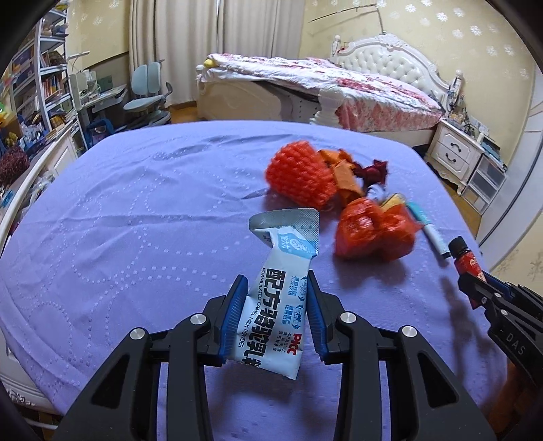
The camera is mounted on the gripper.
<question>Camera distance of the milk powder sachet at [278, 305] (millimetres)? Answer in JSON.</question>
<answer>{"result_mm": 97}</answer>
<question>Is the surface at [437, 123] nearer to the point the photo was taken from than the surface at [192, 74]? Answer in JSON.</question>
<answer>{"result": true}</answer>
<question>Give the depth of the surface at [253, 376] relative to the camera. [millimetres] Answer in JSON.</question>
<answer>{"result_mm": 108}</answer>
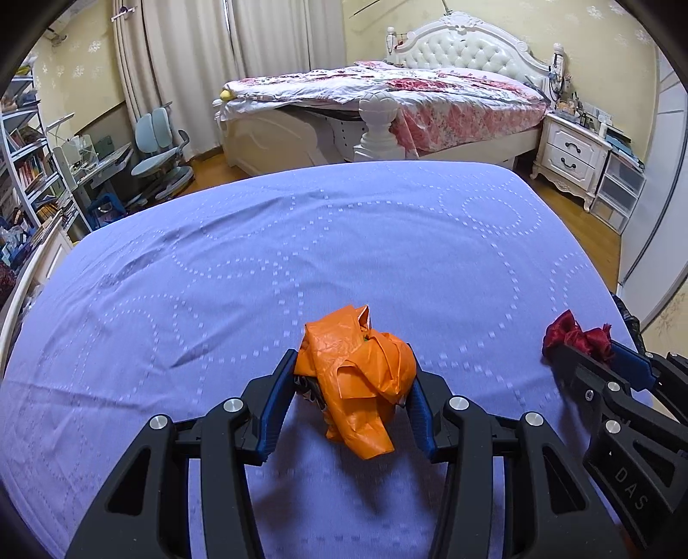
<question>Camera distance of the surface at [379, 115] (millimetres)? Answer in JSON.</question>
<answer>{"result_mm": 511}</answer>
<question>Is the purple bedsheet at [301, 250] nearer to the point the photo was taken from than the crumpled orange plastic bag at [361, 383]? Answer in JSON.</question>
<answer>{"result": false}</answer>
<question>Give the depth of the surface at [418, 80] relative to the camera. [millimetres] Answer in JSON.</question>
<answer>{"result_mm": 697}</answer>
